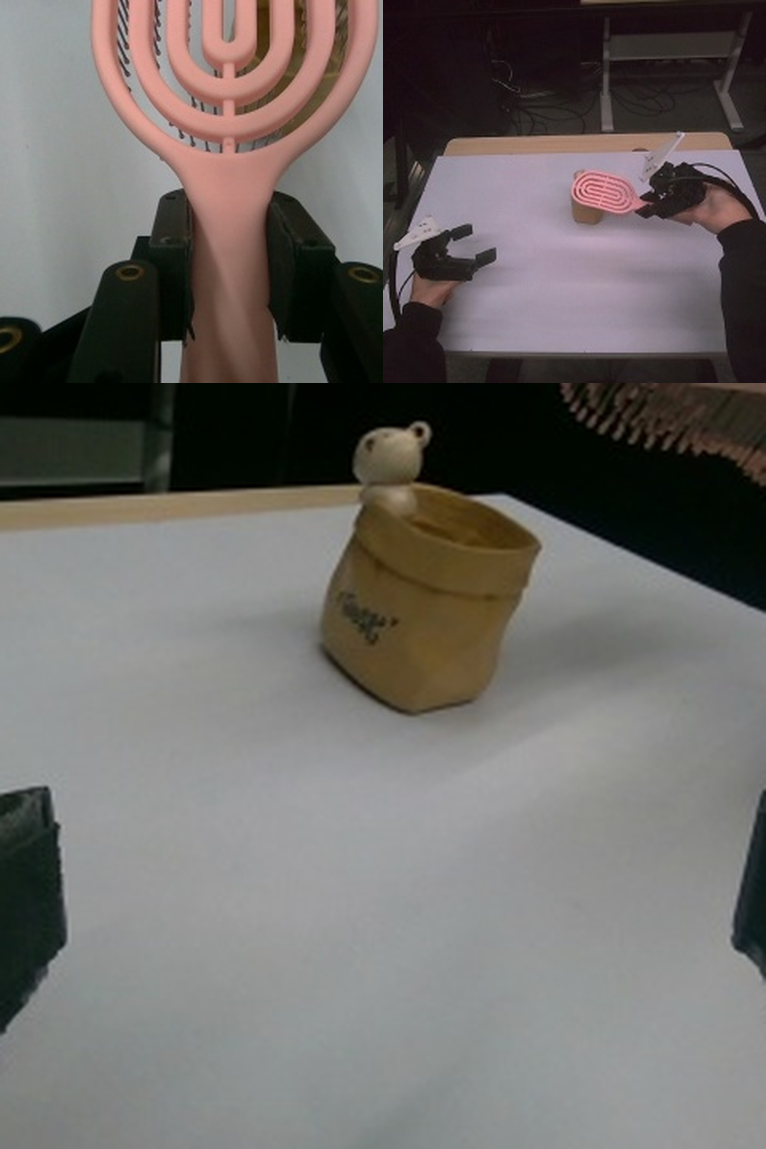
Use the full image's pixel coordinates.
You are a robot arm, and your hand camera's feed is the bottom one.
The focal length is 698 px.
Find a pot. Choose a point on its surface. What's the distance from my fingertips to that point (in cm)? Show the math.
Where the fingertips would meet: at (395, 814), depth ~ 11.4 cm
Pot: at (425, 601), depth ~ 27.5 cm
Forward = object depth - fingertip depth = 27.5 - 11.4 = 16.1 cm
Right of the fingertips ~ 2.5 cm
Down from the fingertips ~ -7.3 cm
Total distance = sqrt(forward**2 + right**2 + down**2) = sqrt(16.1**2 + 2.5**2 + (-7.3)**2) = 17.9 cm
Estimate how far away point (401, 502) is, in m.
0.285
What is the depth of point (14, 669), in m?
0.269
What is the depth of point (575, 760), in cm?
31.0
